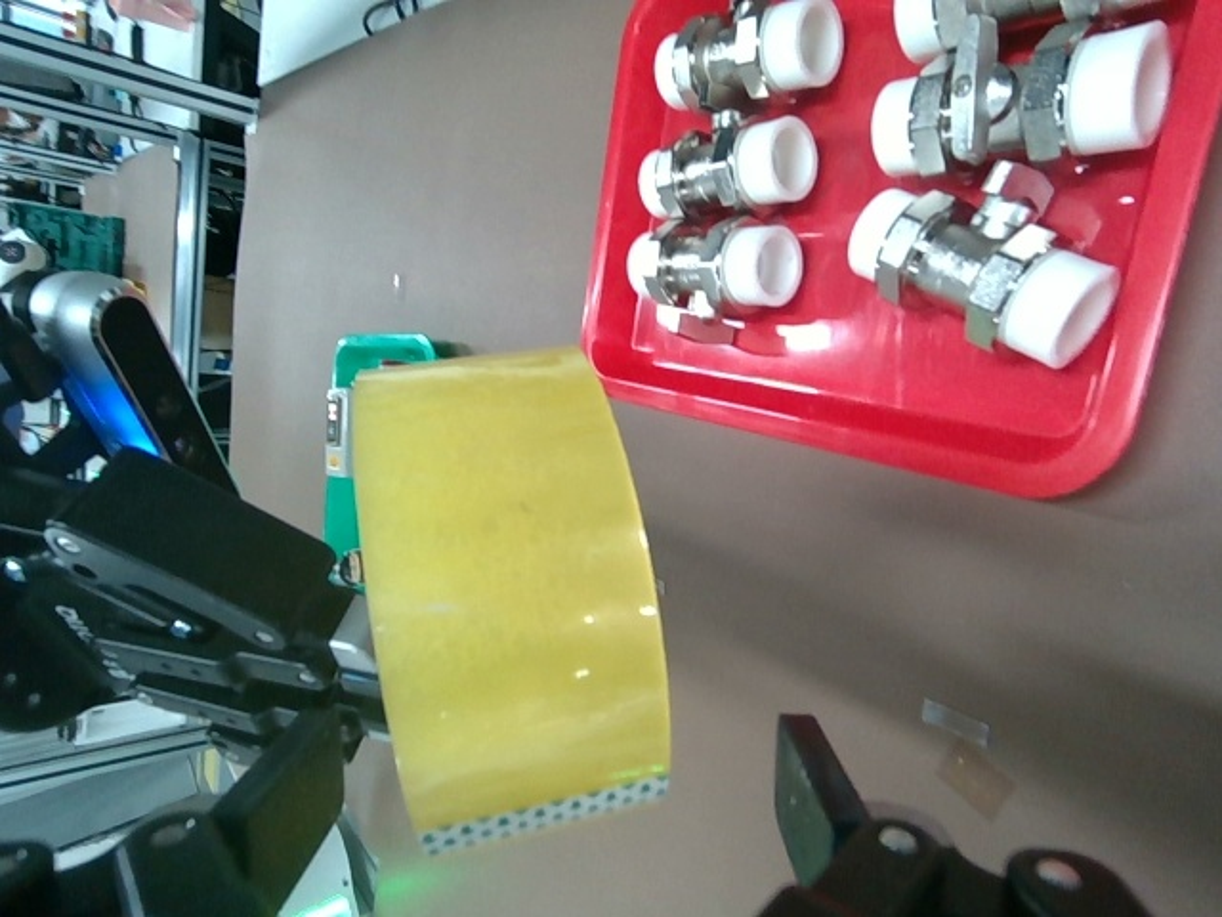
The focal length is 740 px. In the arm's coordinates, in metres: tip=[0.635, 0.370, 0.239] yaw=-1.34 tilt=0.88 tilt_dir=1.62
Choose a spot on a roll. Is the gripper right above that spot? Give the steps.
Roll: pixel (510, 612)
Where the gripper would land: (614, 717)
Offset right in the picture ≈ -0.010 m
Offset up in the picture ≈ 0.026 m
Picture right, in the arm's axes = (cos(yaw), sin(yaw)) = (cos(-1.34), sin(-1.34)) = (0.229, -0.973)
Picture up, in the arm's axes = (-sin(yaw), cos(yaw)) = (0.973, 0.229)
Move = offset right × picture right + offset up × picture up = -0.010 × (0.229, -0.973) + 0.026 × (0.973, 0.229) = (0.023, 0.016) m
Target = tip + move = (0.635, 0.370) + (0.023, 0.016) = (0.658, 0.386) m
Distance to move = √(0.023² + 0.016²) = 0.028 m
Lined up (within 0.02 m)? 0.028 ≥ 0.02, so no
